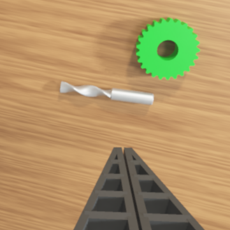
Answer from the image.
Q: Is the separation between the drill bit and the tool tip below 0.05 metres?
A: no
